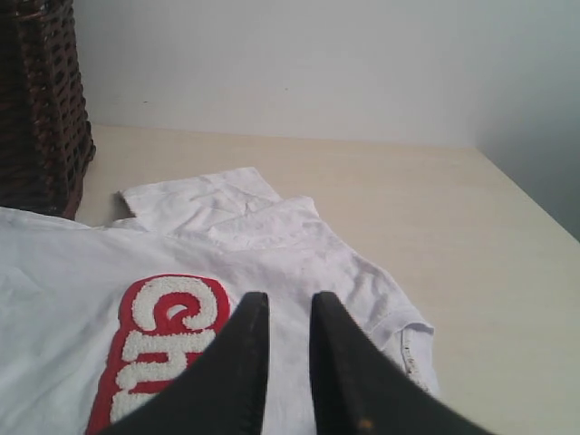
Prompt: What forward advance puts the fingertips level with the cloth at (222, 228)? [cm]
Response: It's 30.4 cm.

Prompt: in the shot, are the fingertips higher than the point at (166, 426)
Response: Yes.

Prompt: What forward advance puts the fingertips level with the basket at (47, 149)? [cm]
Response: It's 28.3 cm.

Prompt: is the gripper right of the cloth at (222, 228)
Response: Yes

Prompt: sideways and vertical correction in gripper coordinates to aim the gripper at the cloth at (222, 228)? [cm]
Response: Aligning the claw with the cloth at (222, 228) in the gripper's own frame takes 6.2 cm to the left and 11.0 cm down.

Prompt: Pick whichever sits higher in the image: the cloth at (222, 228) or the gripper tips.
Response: The cloth at (222, 228) is higher in the image.

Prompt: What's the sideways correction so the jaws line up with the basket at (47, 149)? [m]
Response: Roughly 0.206 m to the left for the basket at (47, 149).

